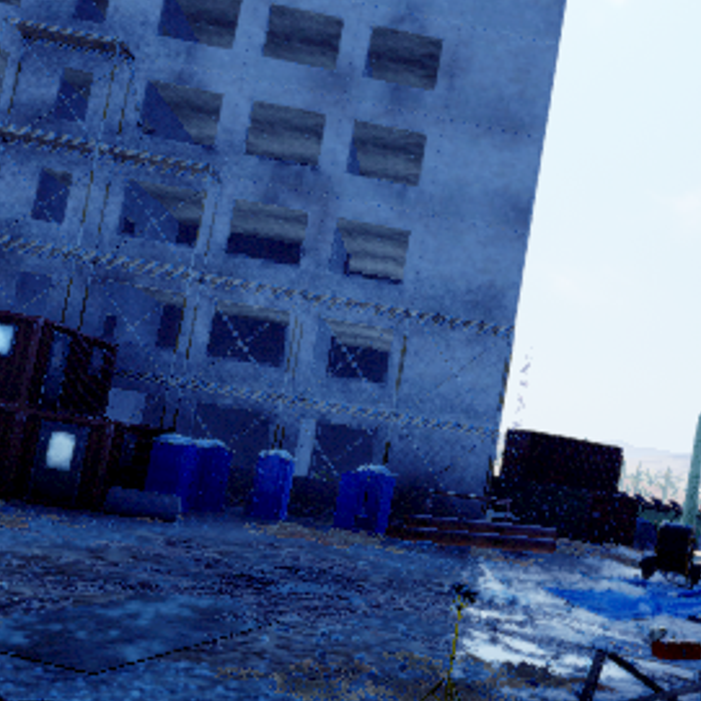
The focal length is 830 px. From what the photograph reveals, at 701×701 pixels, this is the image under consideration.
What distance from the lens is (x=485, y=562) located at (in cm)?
2561

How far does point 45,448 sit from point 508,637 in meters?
15.7

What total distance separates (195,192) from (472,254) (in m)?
11.0

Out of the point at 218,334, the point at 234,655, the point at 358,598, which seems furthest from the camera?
the point at 218,334

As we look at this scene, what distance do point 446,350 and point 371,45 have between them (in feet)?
46.9

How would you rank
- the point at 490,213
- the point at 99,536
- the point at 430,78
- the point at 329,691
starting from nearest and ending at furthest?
1. the point at 329,691
2. the point at 99,536
3. the point at 490,213
4. the point at 430,78

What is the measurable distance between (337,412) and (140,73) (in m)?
15.2

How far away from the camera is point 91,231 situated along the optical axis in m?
34.5

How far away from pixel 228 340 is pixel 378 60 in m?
14.7

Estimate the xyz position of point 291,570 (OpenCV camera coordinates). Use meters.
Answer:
(-1.23, 5.18, 19.72)

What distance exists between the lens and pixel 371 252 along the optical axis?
40.5 m

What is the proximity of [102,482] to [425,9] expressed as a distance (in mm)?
22301

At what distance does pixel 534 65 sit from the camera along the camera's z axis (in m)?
33.8

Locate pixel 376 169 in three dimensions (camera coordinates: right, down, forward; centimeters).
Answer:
(161, -859, 4090)

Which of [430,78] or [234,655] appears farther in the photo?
[430,78]

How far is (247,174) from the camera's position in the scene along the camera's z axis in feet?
112

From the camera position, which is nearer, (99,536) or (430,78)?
(99,536)

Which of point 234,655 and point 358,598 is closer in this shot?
point 234,655

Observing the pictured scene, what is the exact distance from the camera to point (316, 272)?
33.5 m

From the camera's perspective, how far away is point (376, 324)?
1301 inches

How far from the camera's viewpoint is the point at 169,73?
3501 cm

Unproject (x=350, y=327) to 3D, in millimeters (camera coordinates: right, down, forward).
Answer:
(324, -958, 38045)

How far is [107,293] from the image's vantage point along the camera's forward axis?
32232 mm
